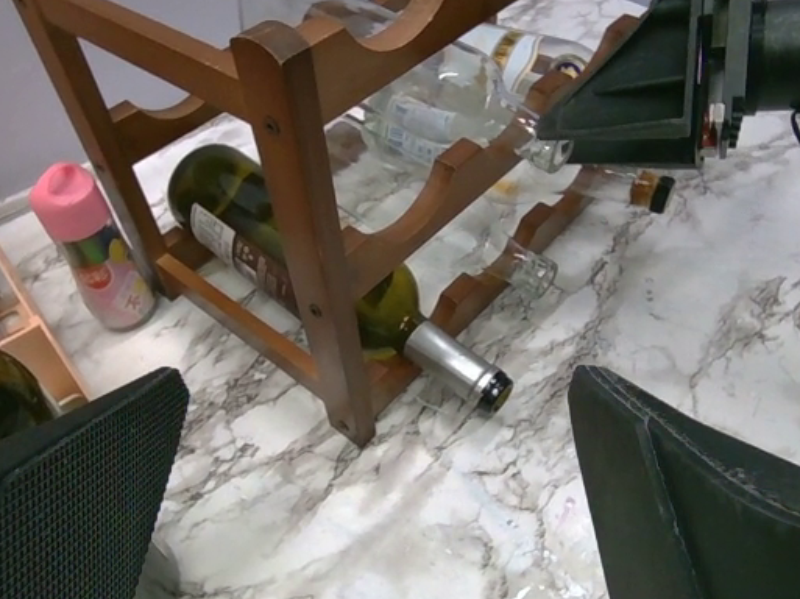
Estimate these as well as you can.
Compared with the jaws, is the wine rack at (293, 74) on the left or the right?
Left
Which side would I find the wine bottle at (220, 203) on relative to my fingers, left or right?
Left
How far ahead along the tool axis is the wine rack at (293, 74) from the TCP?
13.6 centimetres
